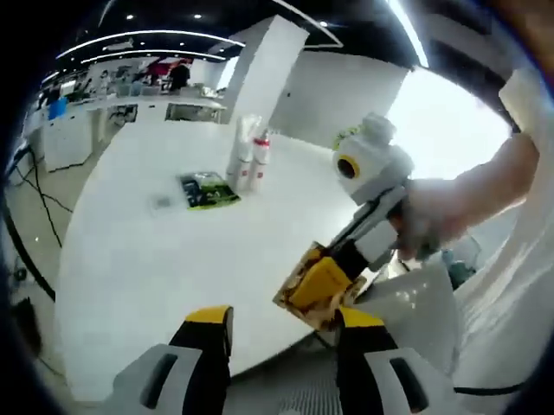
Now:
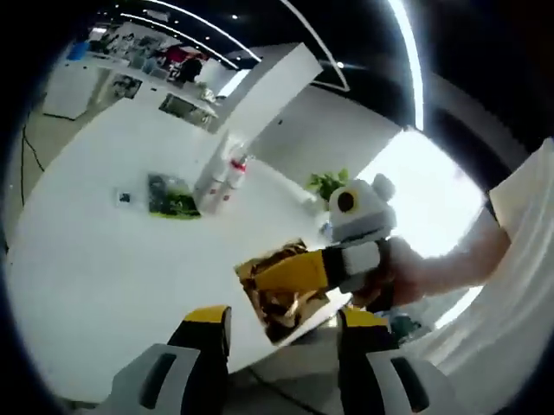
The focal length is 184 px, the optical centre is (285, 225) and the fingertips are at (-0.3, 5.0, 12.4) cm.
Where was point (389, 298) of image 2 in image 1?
[434, 242]
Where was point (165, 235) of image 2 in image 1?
[209, 225]
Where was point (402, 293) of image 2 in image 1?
[447, 230]
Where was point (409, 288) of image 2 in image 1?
[454, 223]
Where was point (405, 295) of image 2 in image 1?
[452, 230]
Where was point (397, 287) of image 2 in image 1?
[439, 228]
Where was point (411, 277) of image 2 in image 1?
[451, 212]
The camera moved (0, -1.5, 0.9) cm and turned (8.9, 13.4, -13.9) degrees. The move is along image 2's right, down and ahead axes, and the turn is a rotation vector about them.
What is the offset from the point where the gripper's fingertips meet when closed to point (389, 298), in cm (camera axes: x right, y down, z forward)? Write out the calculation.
Match in image 1: (434, 242)
Lens distortion: too large to triangulate
Depth ≈ 16.9 cm
Right of the camera ≈ 11.6 cm
Down from the camera ≈ 8.1 cm
From the fingertips = (right, down, depth) - fingertips = (11.6, 8.1, 16.9) - (-0.3, 5.0, 12.4) = (11.9, 3.1, 4.5) cm
Between the fingers? no
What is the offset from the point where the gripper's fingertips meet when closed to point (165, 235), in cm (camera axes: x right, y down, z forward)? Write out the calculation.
Match in image 1: (209, 225)
Lens distortion: too large to triangulate
Depth ≈ 26.8 cm
Right of the camera ≈ -20.7 cm
Down from the camera ≈ 1.7 cm
From the fingertips = (right, down, depth) - fingertips = (-20.7, 1.7, 26.8) - (-0.3, 5.0, 12.4) = (-20.4, -3.3, 14.4) cm
Between the fingers? no
